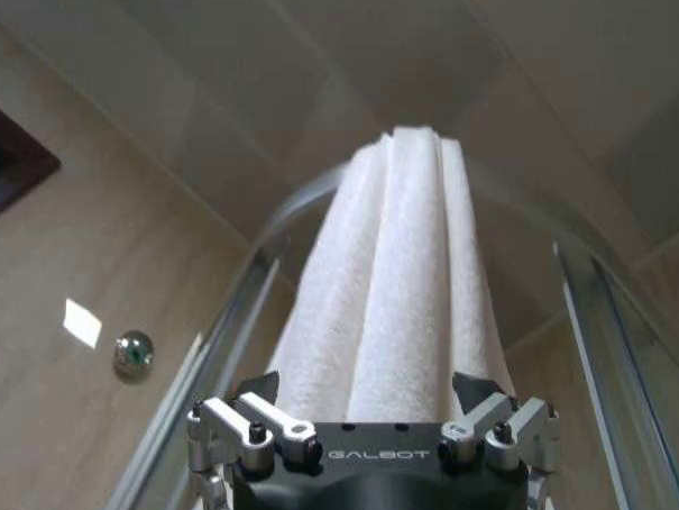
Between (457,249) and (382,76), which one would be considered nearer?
(457,249)

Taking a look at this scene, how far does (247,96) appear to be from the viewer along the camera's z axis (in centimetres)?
105.2

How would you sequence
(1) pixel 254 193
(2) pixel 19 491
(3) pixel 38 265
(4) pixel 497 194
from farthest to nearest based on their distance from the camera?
(1) pixel 254 193 → (3) pixel 38 265 → (2) pixel 19 491 → (4) pixel 497 194

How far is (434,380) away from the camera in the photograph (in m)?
0.26

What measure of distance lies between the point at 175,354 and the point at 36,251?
0.39 meters

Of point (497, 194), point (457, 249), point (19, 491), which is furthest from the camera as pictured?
point (19, 491)

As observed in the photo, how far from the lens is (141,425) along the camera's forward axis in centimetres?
91.0

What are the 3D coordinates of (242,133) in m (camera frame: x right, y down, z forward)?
(-0.291, -0.276, 1.114)

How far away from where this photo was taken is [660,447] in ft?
1.43

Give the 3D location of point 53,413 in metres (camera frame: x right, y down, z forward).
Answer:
(-0.639, 0.267, 0.823)

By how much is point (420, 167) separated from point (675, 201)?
2.887 ft

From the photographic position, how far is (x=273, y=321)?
1271mm

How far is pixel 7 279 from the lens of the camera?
0.88 meters

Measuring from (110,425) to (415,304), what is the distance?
87.7cm

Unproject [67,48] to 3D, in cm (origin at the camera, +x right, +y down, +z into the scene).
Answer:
(-80.2, -45.6, 110.1)

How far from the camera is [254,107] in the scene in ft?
3.49

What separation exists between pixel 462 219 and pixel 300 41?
26.57 inches

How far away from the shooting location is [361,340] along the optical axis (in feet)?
0.97

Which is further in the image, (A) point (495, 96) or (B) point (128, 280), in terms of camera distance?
(B) point (128, 280)

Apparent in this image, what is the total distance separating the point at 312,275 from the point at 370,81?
62.4 centimetres

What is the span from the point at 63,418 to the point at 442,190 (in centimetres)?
90.0

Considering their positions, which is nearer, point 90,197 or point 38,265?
point 38,265

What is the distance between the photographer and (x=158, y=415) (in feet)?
3.01
